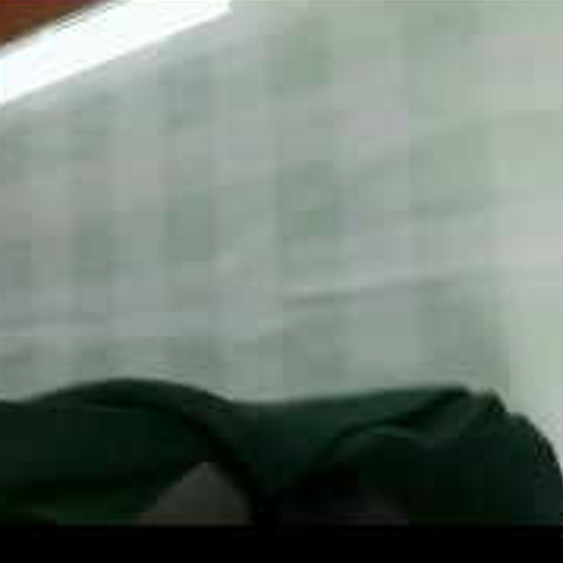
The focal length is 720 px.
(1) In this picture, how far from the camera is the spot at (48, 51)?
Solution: about 50.1 cm
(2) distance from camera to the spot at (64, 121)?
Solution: about 48.7 cm
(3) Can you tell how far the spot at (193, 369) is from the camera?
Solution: about 41.9 cm
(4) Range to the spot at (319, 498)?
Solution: about 14.2 cm
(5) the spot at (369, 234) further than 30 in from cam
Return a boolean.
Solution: false
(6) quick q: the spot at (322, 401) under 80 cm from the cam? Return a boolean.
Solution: true
